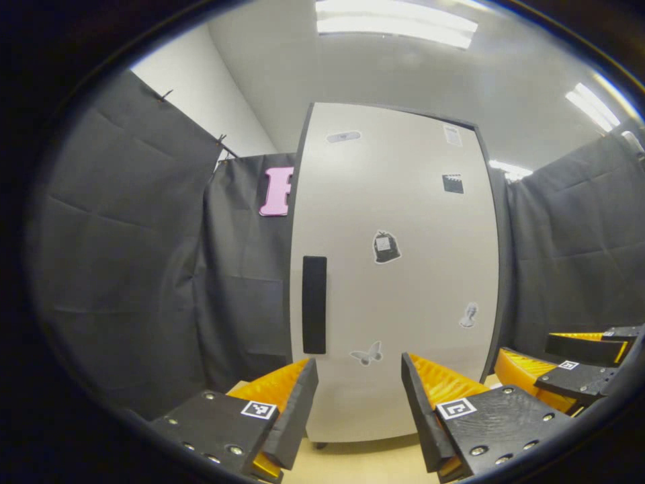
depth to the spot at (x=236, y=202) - 117.4 centimetres
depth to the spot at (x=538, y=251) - 80.8 centimetres
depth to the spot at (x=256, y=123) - 236.3 centimetres
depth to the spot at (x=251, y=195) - 119.4 centimetres
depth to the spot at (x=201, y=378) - 79.6 centimetres
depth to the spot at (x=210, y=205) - 113.5 centimetres
